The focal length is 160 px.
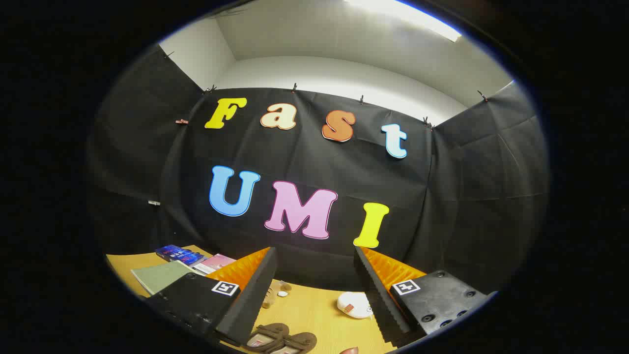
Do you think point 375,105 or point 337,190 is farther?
point 375,105

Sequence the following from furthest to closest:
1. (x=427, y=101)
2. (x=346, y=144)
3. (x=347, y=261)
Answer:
(x=427, y=101) > (x=346, y=144) > (x=347, y=261)

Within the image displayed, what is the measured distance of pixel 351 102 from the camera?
3.367 ft

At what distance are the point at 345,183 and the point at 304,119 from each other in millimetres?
534

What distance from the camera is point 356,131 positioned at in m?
0.97

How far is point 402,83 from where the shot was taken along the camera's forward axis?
1293mm

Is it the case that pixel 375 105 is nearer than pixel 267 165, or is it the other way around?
pixel 267 165

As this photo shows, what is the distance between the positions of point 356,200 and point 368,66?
1762 mm

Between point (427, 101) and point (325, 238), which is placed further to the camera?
point (427, 101)

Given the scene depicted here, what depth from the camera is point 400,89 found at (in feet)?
4.15

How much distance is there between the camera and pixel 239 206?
0.86 m

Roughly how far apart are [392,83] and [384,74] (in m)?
0.20

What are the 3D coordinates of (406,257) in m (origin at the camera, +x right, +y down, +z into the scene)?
(0.586, 0.568, 0.853)

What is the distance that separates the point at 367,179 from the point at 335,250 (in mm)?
511

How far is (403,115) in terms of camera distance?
1.03 metres

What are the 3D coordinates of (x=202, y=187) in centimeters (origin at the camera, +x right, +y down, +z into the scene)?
(-77.9, 3.1, 87.6)

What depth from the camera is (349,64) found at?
131.8 centimetres

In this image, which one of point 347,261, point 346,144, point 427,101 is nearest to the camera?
point 347,261

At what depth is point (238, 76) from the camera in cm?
124.0

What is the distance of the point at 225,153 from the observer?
920 mm

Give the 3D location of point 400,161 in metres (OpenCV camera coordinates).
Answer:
(0.531, -0.165, 0.952)

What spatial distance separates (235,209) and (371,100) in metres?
1.45

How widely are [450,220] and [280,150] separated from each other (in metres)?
1.17
